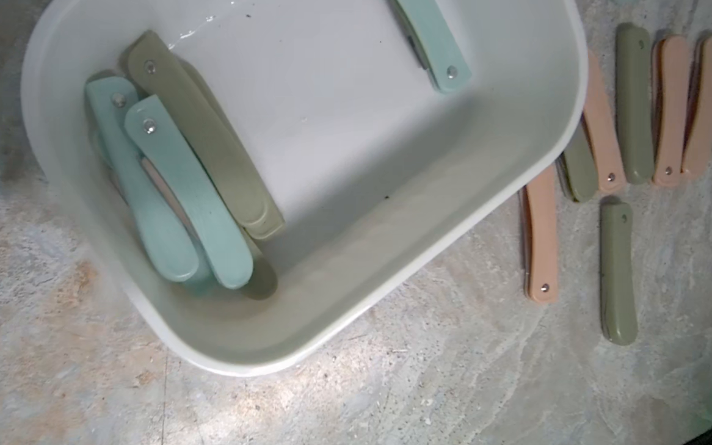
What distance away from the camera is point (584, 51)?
0.776ft

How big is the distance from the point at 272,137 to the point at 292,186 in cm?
2.8

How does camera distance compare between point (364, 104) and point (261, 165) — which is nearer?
point (261, 165)

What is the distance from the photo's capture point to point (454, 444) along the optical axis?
0.297 meters

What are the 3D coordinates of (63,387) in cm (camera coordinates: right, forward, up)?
(-15.3, 18.4, -8.1)

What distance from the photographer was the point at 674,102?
36.0 centimetres

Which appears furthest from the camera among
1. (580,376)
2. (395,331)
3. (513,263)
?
(580,376)

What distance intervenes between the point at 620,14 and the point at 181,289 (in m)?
0.345

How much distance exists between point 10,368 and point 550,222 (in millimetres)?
337

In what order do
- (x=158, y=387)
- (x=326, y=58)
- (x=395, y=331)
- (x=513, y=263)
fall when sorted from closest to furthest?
(x=158, y=387)
(x=326, y=58)
(x=395, y=331)
(x=513, y=263)

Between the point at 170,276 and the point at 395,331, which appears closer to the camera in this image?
the point at 170,276

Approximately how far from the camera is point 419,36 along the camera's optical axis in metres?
0.263

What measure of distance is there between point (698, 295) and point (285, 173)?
1.176 feet

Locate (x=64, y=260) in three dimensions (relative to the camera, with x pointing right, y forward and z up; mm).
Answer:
(-149, 184, -18)

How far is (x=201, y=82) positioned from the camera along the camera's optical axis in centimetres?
20.1

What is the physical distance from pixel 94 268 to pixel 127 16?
0.376 feet

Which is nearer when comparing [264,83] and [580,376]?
[264,83]

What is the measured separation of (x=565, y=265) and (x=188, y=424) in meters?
0.279

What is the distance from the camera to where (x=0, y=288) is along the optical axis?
171 millimetres

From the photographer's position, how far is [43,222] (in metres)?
0.180

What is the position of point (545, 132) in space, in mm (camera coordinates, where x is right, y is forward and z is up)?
(93, 242, 42)

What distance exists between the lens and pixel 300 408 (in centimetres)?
24.5

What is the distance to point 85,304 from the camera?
0.619ft
